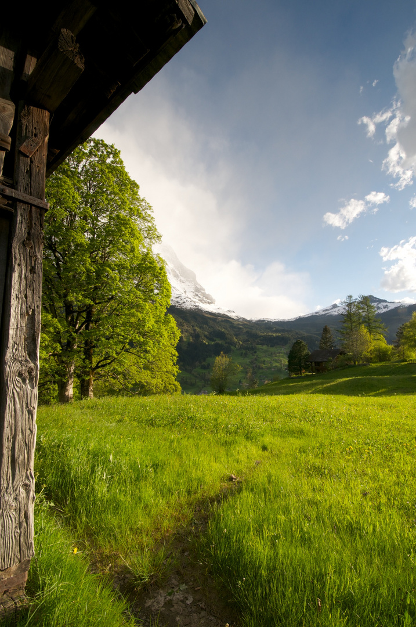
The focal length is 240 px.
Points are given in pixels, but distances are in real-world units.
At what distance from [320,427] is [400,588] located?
22.1 ft

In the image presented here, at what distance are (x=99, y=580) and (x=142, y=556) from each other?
0.45 m

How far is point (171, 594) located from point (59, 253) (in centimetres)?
1410

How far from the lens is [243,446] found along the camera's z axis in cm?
637

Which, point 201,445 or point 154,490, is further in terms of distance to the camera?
point 201,445

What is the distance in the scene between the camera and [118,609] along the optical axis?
2191mm

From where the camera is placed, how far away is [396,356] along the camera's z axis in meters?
61.3

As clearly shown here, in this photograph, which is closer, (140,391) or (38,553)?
(38,553)

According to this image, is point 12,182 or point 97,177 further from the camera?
point 97,177

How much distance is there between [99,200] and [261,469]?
48.2 ft

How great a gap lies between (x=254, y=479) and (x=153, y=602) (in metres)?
2.37

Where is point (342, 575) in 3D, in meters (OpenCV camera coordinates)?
(1.27, 2.48, 2.32)

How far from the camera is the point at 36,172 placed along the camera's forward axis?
2744mm

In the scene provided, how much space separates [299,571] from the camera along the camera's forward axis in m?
2.38

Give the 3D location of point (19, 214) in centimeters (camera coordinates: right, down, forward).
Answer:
(-197, -103, 255)

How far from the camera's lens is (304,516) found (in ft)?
10.8

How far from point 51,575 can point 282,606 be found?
7.02 feet

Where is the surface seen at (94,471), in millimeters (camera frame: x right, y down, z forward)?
(-1934, 2689, 4164)

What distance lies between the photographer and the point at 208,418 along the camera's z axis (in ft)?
28.4

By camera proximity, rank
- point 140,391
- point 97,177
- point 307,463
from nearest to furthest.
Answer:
point 307,463, point 97,177, point 140,391

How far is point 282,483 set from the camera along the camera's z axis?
13.8 feet

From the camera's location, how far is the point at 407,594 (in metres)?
2.16

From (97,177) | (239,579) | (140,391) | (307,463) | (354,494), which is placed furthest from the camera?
(140,391)
